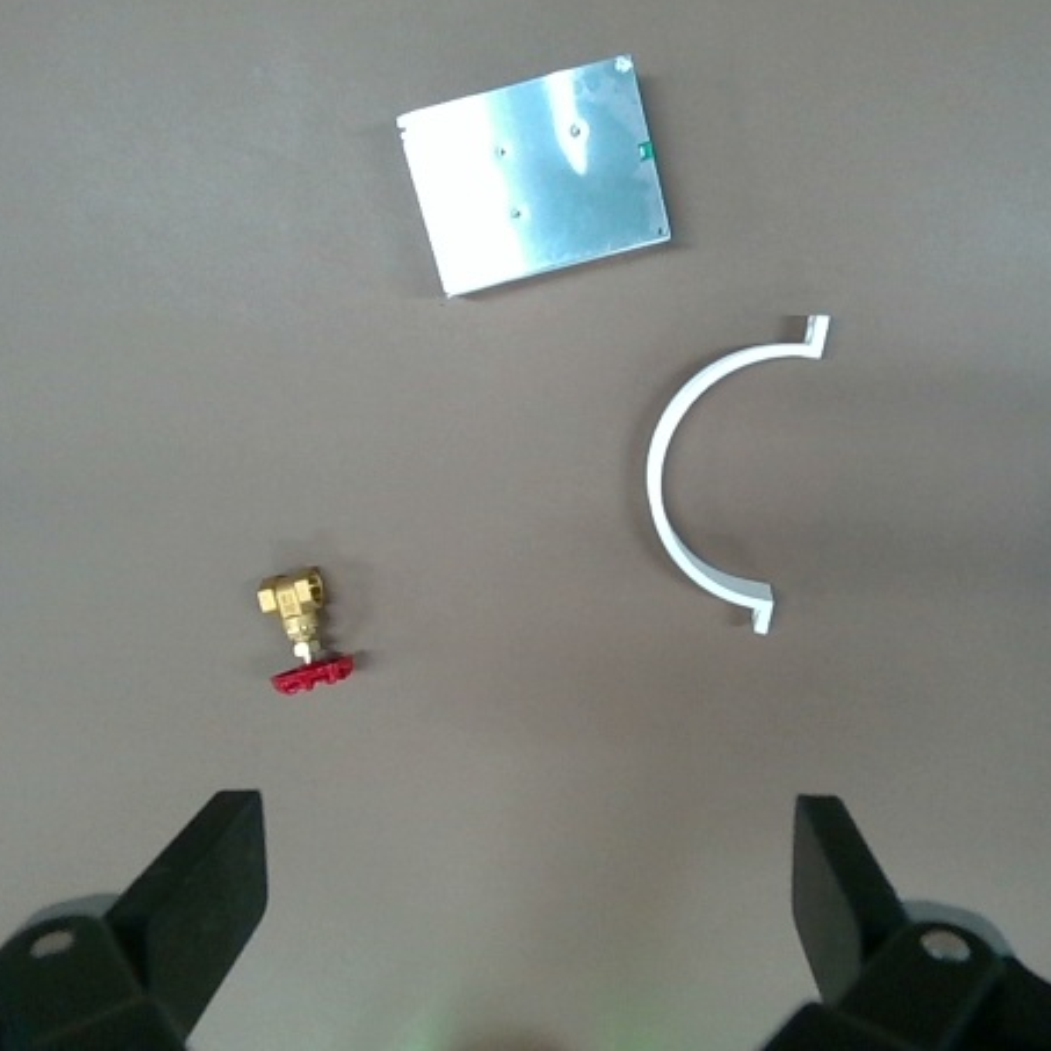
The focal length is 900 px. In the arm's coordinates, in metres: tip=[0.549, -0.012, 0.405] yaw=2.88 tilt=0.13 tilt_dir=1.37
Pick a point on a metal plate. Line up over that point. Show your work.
Metal plate: pixel (534, 170)
Where the gripper would land: (564, 464)
Error right in the image ≈ -0.011 m
Error up in the image ≈ 0.170 m
Image right, in the arm's axes = (cos(yaw), sin(yaw)) = (cos(2.88), sin(2.88)) = (-0.966, 0.259)
Image up, in the arm's axes = (-sin(yaw), cos(yaw)) = (-0.259, -0.966)
Move = error right × image right + error up × image up = -0.011 × (-0.966, 0.259) + 0.170 × (-0.259, -0.966) = (-0.033, -0.167) m
New position = tip + move = (0.549, -0.012) + (-0.033, -0.167) = (0.516, -0.179) m
Distance to move = √((-0.033)² + (-0.167)²) = 0.170 m
Lined up before the move (within 0.02 m)? 0.170 ≥ 0.02, so no
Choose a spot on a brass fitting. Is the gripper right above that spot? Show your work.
Brass fitting: pixel (291, 597)
Where the gripper would land: (564, 464)
Error right in the image ≈ -0.172 m
Error up in the image ≈ -0.079 m
Image right, in the arm's axes = (cos(yaw), sin(yaw)) = (cos(2.88), sin(2.88)) = (-0.966, 0.259)
Image up, in the arm's axes = (-sin(yaw), cos(yaw)) = (-0.259, -0.966)
Move = error right × image right + error up × image up = -0.172 × (-0.966, 0.259) + (-0.079) × (-0.259, -0.966) = (0.187, 0.032) m
New position = tip + move = (0.549, -0.012) + (0.187, 0.032) = (0.736, 0.020) m
Distance to move = √(0.187² + 0.032²) = 0.190 m
Lined up (within 0.02 m)? 0.190 ≥ 0.02, so no
